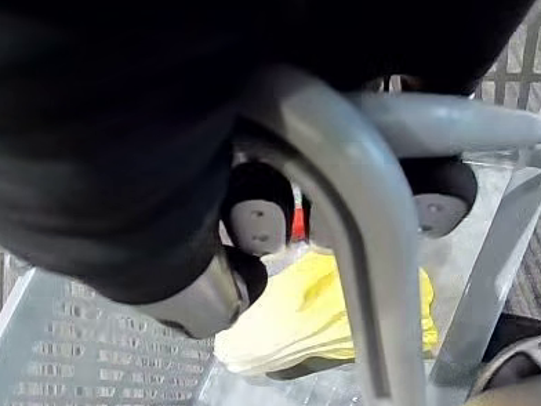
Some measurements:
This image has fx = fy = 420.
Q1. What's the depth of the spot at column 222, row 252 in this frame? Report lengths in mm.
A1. 93mm

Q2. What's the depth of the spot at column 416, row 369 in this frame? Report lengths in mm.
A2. 85mm

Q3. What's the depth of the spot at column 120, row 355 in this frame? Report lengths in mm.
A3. 317mm

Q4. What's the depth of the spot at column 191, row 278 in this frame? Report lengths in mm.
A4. 80mm

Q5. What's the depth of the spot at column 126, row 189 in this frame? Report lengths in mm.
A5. 55mm

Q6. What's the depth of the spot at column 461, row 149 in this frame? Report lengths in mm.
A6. 87mm

